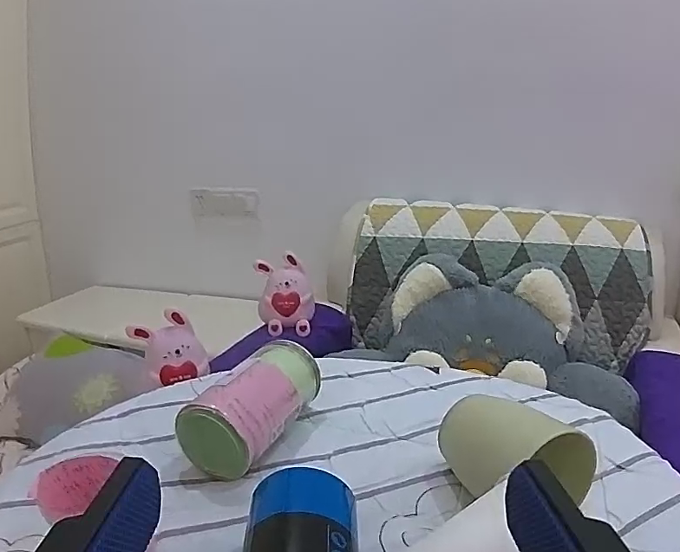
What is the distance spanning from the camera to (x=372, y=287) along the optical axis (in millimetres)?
1210

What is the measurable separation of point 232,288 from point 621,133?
3.975 feet

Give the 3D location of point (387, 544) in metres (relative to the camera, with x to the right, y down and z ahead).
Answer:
(0.031, 0.173, 0.314)

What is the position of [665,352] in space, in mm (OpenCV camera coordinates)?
(659, 139, 930)

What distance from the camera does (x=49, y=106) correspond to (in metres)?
1.806

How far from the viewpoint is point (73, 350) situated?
1314mm

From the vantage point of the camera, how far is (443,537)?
24.8 centimetres

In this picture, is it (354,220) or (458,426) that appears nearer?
(458,426)

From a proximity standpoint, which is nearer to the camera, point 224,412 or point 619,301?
point 224,412

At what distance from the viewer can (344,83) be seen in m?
1.350

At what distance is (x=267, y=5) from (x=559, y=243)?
1.005 meters

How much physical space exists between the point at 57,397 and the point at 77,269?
3.019 feet

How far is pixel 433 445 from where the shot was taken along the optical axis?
429 mm

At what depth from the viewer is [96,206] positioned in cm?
182.2

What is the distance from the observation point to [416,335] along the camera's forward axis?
1042mm

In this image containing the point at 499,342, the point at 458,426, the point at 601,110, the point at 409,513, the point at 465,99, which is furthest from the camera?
the point at 465,99

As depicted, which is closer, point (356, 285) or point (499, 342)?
point (499, 342)

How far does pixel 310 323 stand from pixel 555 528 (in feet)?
3.384

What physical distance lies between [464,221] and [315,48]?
0.618m

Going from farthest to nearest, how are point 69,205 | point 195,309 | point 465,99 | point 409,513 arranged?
point 69,205 → point 195,309 → point 465,99 → point 409,513

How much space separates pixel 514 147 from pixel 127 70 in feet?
4.128

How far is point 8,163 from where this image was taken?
5.935ft

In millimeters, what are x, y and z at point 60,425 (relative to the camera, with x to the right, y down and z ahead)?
(-668, 343, 1116)
